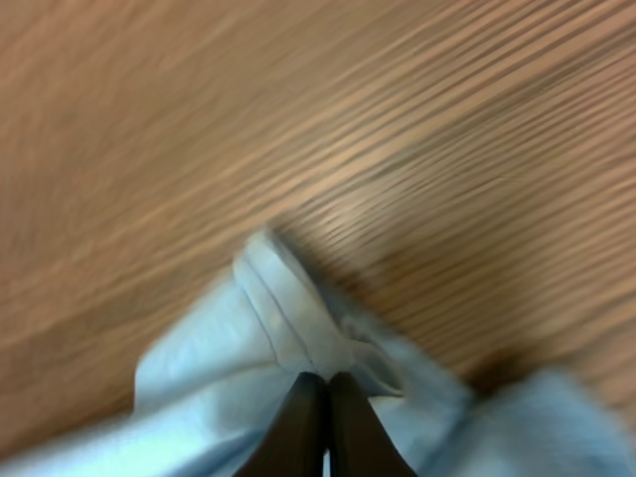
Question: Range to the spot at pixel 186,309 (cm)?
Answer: 18.4

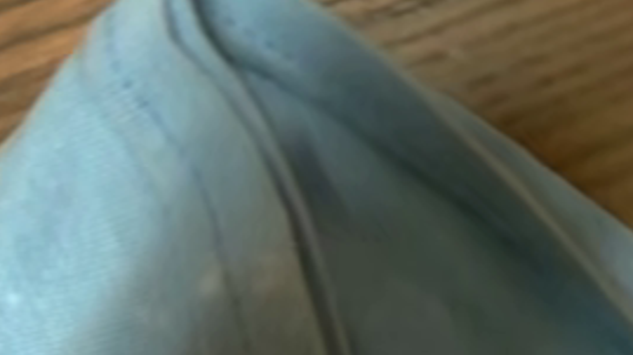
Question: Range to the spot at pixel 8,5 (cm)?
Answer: 11.4

